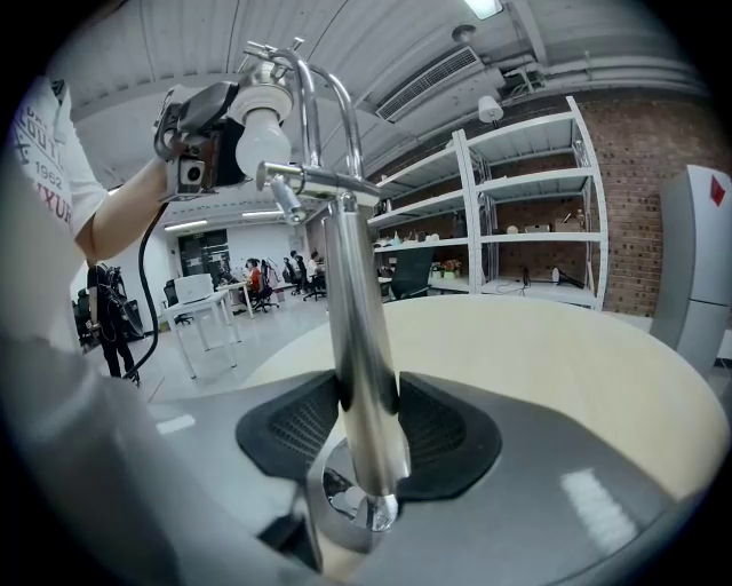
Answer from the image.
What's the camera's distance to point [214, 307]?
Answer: That's 1.345m.
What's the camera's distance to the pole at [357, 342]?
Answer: That's 0.091m.
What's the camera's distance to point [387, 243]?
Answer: That's 2.204m.
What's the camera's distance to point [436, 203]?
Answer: That's 1.422m.
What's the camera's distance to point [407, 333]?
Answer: That's 0.436m.
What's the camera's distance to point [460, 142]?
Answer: That's 1.026m.
